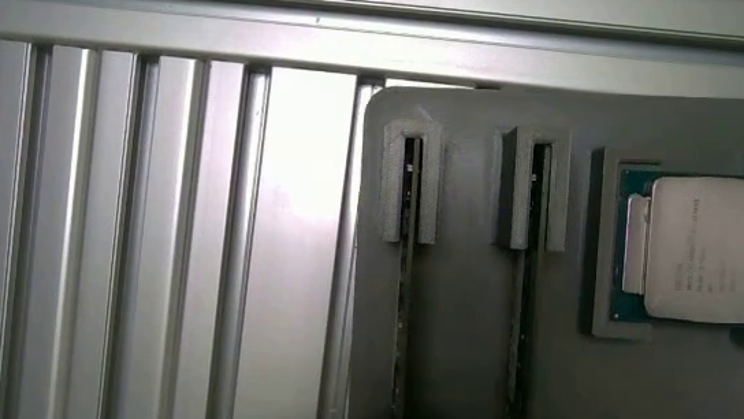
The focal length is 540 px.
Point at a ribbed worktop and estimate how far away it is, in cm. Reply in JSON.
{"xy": [125, 278], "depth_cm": 19.1}
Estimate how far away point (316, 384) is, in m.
0.18
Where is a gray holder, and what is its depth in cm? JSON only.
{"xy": [467, 348], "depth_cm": 17.0}
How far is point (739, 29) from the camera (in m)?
0.17
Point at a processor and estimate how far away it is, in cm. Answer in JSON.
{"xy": [713, 249], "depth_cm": 15.3}
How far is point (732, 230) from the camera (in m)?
0.15
